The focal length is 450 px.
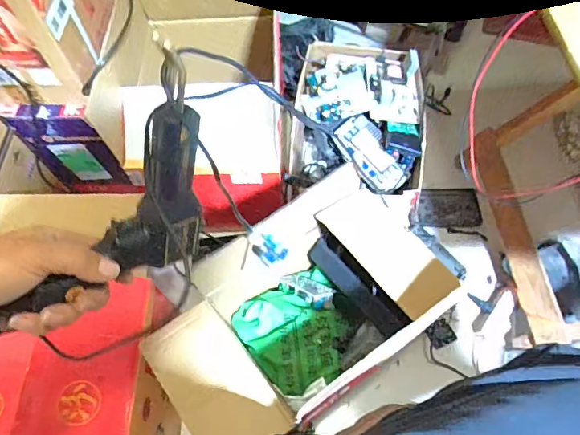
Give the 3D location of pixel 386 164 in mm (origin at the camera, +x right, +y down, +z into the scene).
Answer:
(195, -106, 908)

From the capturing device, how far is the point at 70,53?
2.428 feet

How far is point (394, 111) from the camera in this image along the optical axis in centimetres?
95.0

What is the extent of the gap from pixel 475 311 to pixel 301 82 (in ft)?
1.998

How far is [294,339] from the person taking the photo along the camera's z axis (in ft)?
2.472

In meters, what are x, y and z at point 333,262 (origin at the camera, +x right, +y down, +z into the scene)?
(0.076, 0.078, 0.786)

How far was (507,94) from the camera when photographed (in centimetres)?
97.3

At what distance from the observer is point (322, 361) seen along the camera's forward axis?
76.1 centimetres

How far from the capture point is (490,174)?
97.8 centimetres

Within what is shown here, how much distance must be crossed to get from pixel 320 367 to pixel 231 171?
0.378m

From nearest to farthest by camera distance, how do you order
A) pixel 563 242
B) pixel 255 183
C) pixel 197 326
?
pixel 197 326 → pixel 255 183 → pixel 563 242

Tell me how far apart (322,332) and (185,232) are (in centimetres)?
42.0

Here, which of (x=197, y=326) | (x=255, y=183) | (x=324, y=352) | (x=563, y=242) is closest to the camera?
(x=197, y=326)

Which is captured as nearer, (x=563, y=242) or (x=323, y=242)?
(x=323, y=242)

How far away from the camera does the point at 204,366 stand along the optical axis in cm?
61.5

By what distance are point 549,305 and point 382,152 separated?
1.370 ft

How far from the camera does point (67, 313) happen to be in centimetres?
35.8

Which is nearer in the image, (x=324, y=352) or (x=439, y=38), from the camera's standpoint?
(x=324, y=352)

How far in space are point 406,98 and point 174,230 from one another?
27.50 inches

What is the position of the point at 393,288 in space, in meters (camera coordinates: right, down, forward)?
(0.149, 0.102, 0.651)

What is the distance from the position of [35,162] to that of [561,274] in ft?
3.553

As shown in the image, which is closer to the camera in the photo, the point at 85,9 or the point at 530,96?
the point at 85,9

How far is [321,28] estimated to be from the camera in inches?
47.09
